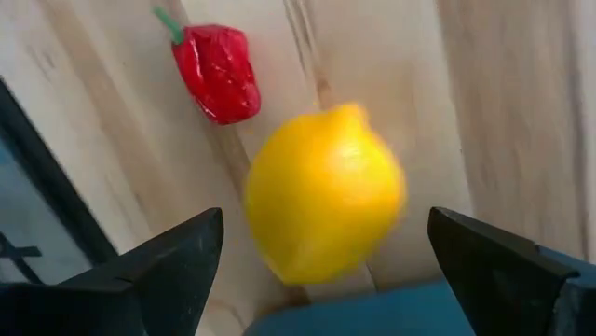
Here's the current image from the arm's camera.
> If this photo were rotated 180 degrees, which would then sit nearer the top edge, the small red pepper @ (216, 71) or the yellow lemon?
[A] the yellow lemon [B] the small red pepper
A
> To place a cup beside the small red pepper @ (216, 71) on the side away from the yellow lemon, should it go right or left of the small red pepper @ (216, 71) in the image?
[A] left [B] right
A
> If the image were flipped so that left becomes right, which side of the small red pepper @ (216, 71) would the yellow lemon be on, right or left?
[A] right [B] left
B
